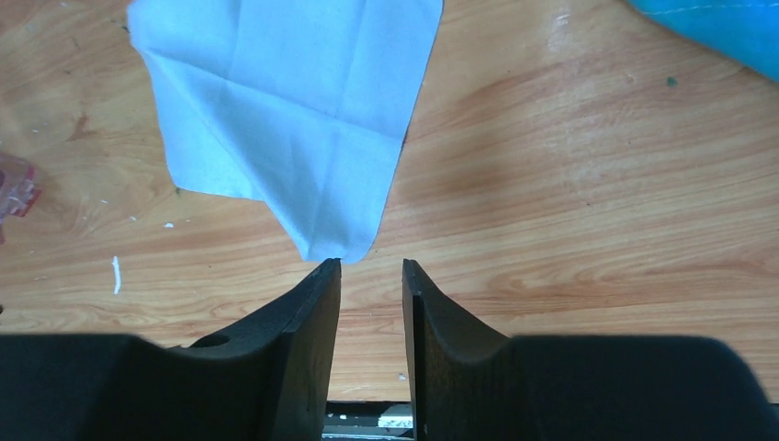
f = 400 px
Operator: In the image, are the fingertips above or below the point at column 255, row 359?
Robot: In the image, the fingertips are above the point at column 255, row 359.
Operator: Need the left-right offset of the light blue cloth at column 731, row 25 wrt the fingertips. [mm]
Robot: About 110 millimeters to the right.
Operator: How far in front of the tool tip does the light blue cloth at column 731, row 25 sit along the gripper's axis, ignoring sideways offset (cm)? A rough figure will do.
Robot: Around 4 centimeters forward.
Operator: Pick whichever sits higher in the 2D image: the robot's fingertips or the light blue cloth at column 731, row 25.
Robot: In the 2D image, the light blue cloth at column 731, row 25 appears higher than the robot's fingertips.
